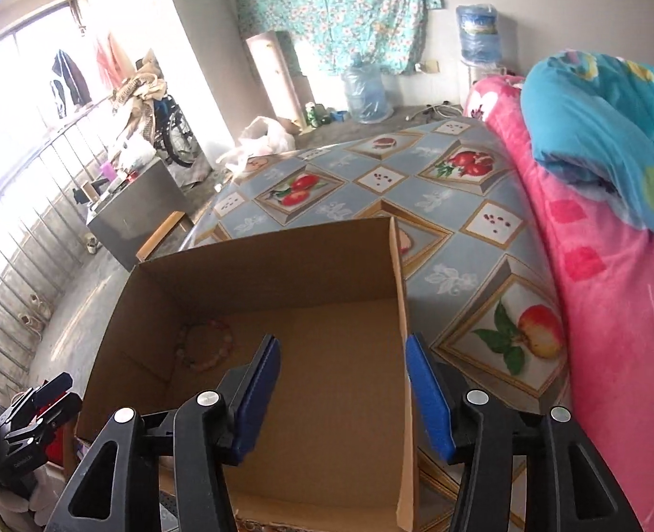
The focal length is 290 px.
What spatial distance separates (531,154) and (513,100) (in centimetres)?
22.5

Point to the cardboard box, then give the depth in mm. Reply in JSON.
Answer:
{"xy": [317, 415], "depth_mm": 230}

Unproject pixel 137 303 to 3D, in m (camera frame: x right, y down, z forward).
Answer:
(-0.206, 0.039, 0.266)

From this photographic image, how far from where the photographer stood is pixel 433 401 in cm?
7.5

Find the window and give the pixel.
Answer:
(23, 73)

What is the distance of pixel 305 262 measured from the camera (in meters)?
0.263

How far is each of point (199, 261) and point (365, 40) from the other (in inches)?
72.64

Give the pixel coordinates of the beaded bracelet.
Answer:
(204,344)

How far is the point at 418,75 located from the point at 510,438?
2.037 m

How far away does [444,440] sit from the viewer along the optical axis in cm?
6.2

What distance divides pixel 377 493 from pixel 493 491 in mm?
183

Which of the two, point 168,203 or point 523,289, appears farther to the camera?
point 168,203

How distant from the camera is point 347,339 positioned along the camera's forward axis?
0.271m

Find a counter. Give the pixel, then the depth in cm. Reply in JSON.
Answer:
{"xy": [474, 243], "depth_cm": 28.4}

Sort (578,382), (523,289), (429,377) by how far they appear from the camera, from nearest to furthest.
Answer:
(429,377), (578,382), (523,289)

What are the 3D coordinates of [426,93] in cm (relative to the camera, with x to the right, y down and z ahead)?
(65.0, -115.7, 162.3)

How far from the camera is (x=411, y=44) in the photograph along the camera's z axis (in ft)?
4.478

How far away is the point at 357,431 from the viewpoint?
21.2 cm

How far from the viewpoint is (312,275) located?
0.274 m

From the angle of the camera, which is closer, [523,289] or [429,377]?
[429,377]

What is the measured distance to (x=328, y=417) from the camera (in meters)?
0.226
